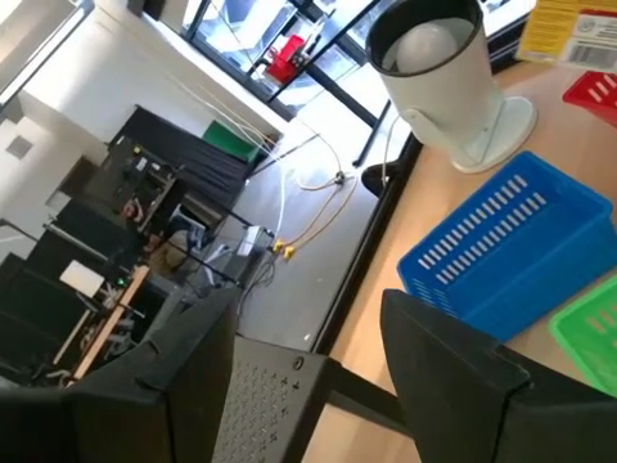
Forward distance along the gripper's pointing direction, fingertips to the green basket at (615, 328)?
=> 11.4 cm
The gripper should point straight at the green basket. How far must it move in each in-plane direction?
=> 19.4 cm to the right, 7.9 cm down
